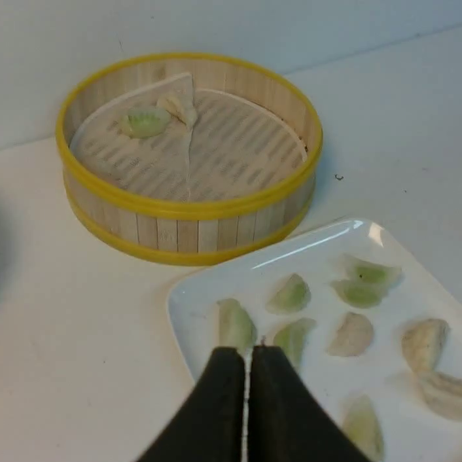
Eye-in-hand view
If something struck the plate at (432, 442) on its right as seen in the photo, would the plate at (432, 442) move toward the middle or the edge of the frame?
The middle.
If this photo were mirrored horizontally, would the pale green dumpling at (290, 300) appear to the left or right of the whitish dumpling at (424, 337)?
Right.
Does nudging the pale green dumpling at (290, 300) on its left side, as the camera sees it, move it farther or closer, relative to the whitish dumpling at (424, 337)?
Closer.
